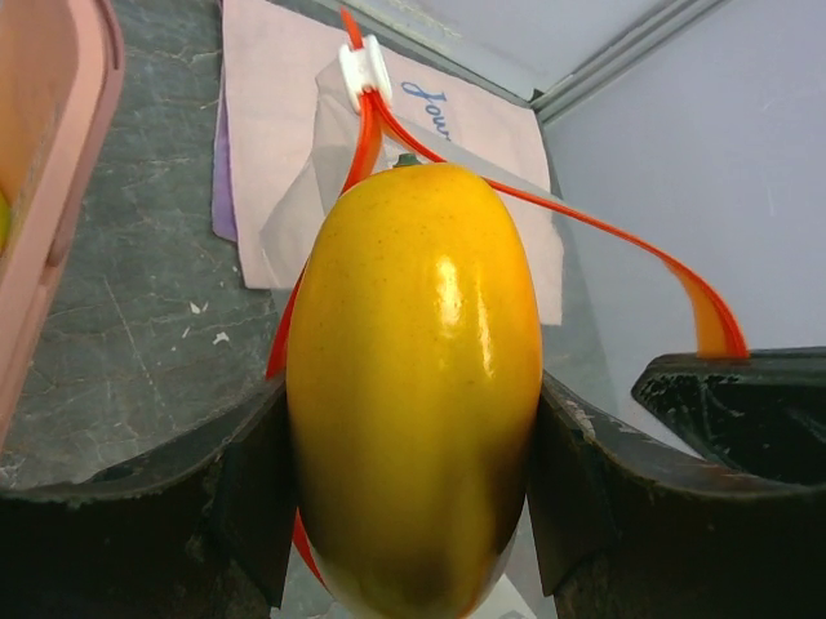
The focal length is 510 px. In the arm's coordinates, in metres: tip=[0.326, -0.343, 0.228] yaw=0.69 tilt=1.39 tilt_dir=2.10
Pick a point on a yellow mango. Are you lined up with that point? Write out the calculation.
Yellow mango: at (414, 344)
Spot straight below the gripper: (181, 462)
Error right in the image ≈ -0.037 m (measured parallel to the ground, though from here the point appears right of the landing spot)
Error up in the image ≈ -0.013 m (measured parallel to the ground, though from here the point appears above the landing spot)
Image right, in the arm's axes = (cos(yaw), sin(yaw)) = (cos(0.69), sin(0.69)) = (0.771, 0.637)
Image up, in the arm's axes = (-sin(yaw), cos(yaw)) = (-0.637, 0.771)
Move = error right × image right + error up × image up = -0.037 × (0.771, 0.637) + (-0.013) × (-0.637, 0.771) = (-0.020, -0.034) m
Goal = tip + move = (0.326, -0.343) + (-0.020, -0.034) = (0.306, -0.377) m
Distance to move = √((-0.020)² + (-0.034)²) = 0.039 m
Lined up (within 0.02 m)? 0.039 ≥ 0.02, so no
